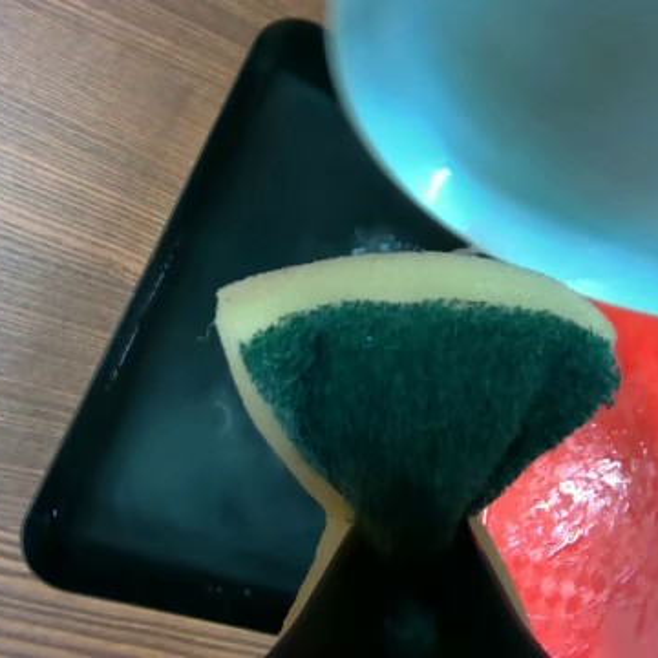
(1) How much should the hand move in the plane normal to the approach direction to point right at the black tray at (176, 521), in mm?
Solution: You'd move 114 mm left and 135 mm down.
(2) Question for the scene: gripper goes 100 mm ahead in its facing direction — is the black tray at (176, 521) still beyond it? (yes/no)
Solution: Yes.
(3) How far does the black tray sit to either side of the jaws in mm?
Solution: 114 mm left, more or less.
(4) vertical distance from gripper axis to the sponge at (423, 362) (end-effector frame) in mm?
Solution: It's 34 mm up.
